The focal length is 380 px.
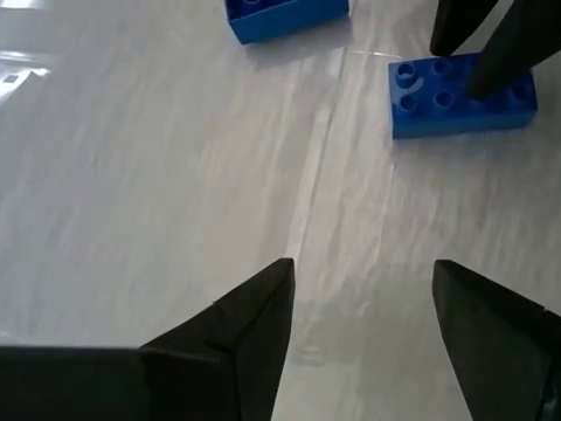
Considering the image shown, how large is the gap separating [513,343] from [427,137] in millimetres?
144

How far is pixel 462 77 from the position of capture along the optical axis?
0.169 meters

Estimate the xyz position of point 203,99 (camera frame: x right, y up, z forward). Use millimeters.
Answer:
(-44, 65, 229)

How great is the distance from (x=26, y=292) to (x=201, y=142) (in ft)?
0.441

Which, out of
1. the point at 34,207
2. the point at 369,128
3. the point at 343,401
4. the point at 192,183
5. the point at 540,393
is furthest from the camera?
the point at 34,207

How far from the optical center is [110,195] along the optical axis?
9.13 inches

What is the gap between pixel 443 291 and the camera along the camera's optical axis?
0.314ft

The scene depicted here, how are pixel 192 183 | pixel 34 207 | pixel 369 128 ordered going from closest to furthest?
pixel 369 128
pixel 192 183
pixel 34 207

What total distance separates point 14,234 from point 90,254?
56 mm

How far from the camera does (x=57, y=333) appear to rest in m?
0.222

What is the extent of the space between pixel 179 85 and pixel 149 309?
0.131 metres

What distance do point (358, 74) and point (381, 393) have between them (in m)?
0.165

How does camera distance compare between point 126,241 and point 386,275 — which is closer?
point 386,275

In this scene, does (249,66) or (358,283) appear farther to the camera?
(249,66)

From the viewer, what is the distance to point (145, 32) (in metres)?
0.251

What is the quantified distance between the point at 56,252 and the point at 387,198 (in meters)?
0.192

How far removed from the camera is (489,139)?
181mm

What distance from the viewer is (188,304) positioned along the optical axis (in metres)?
0.205

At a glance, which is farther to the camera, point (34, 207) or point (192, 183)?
point (34, 207)

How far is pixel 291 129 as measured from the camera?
21.0 centimetres

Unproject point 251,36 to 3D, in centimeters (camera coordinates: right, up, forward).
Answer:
(-1.6, 9.8, 21.7)

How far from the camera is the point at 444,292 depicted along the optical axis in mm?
94

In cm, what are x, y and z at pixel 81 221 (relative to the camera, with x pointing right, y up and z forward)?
(-11.6, -0.7, 23.3)
